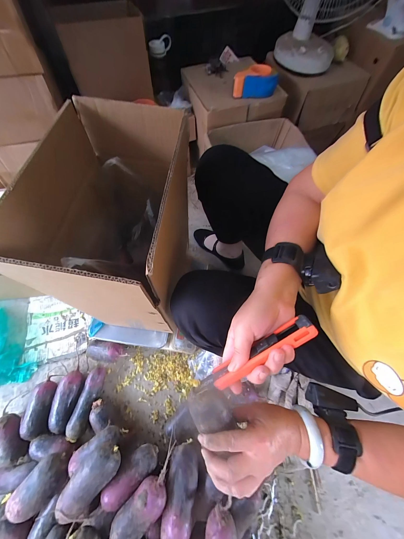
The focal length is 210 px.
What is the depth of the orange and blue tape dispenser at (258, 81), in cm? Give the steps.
Edges: (233, 81), (278, 81)
True size ≈ 15.2 cm
Size in the image = 278 − 233 = 45 px
Depth = focal length × true size ÷ size in the image = 210 × 15.2 ÷ 45 = 70.9 cm
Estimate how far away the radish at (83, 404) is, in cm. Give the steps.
Edges: (102, 366), (70, 442)
True size ≈ 23.0 cm
Size in the image = √((102 − 70)² + (442 − 366)²) = 82 px
Depth = focal length × true size ÷ size in the image = 210 × 23.0 ÷ 82 = 58.9 cm
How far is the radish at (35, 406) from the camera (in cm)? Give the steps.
Edges: (43, 381), (30, 441)
True size ≈ 16.7 cm
Size in the image = √((43 − 30)² + (441 − 381)²) = 61 px
Depth = focal length × true size ÷ size in the image = 210 × 16.7 ÷ 61 = 57.5 cm
